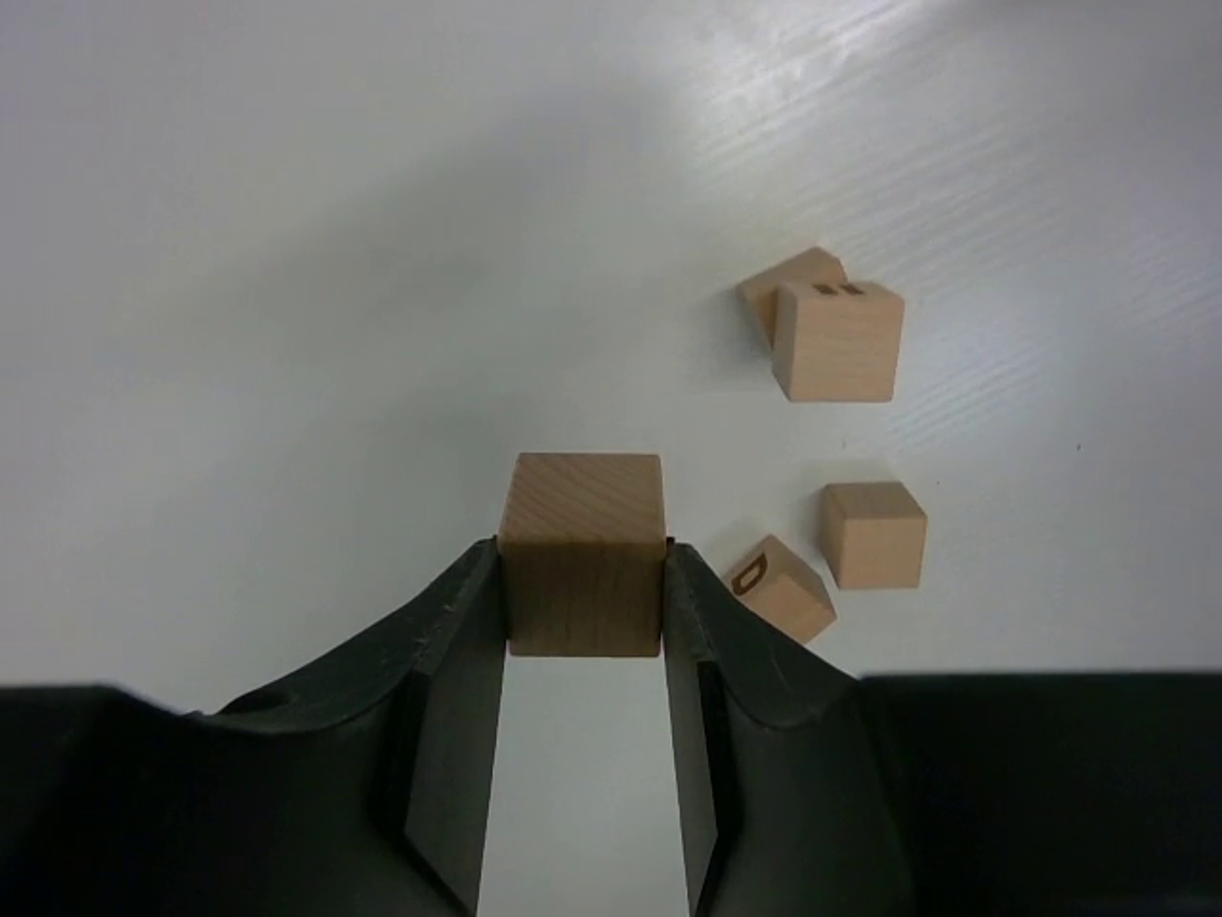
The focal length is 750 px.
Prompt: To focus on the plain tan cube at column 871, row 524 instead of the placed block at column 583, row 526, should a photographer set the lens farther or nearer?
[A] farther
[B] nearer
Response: [A]

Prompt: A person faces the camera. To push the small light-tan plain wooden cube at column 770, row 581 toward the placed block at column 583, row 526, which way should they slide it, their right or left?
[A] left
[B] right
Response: [B]

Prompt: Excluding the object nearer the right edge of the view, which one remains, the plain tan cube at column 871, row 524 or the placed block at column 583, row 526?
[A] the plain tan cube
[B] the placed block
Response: [B]

